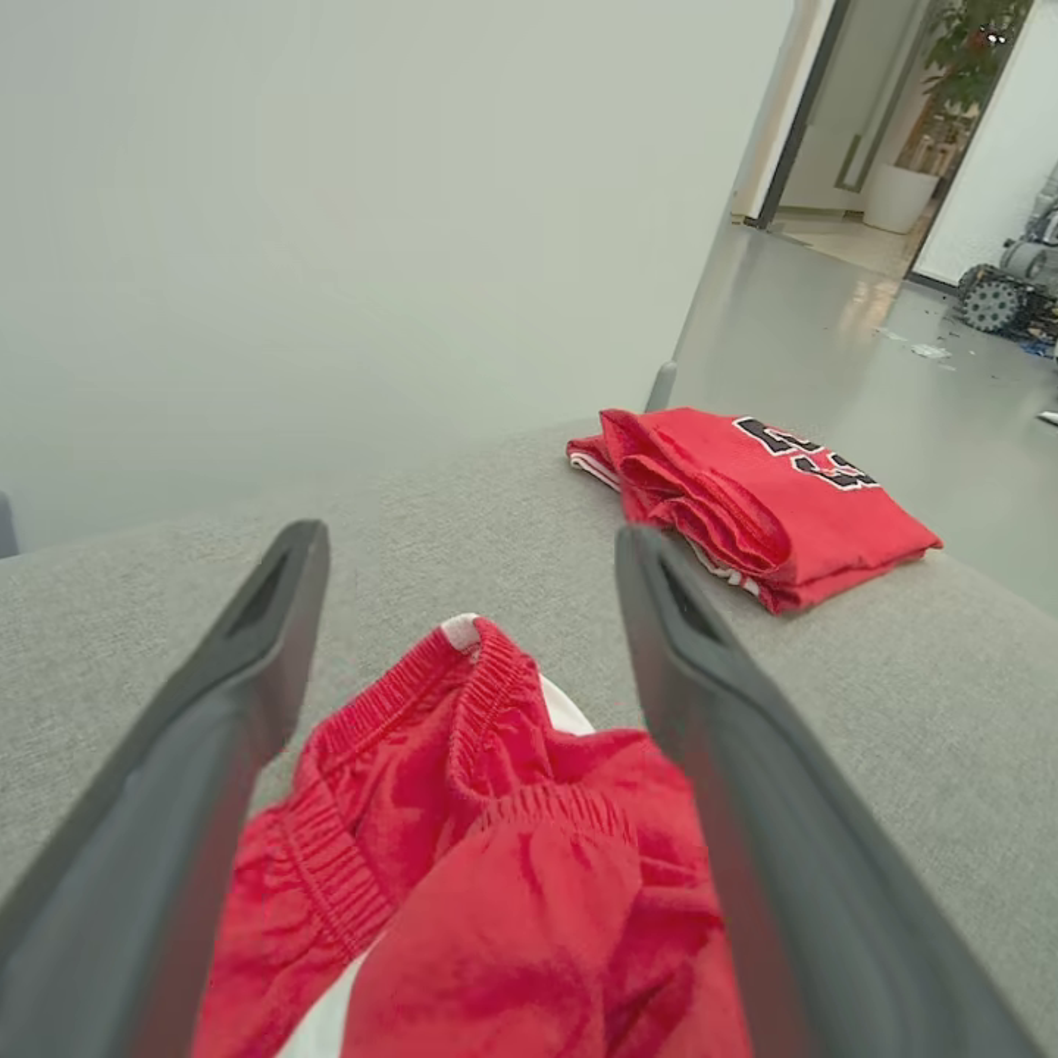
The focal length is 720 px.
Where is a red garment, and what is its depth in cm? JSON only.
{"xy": [785, 541], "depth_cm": 37.3}
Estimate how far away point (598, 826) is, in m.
0.21
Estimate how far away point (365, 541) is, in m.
0.38
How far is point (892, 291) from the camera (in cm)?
370.9
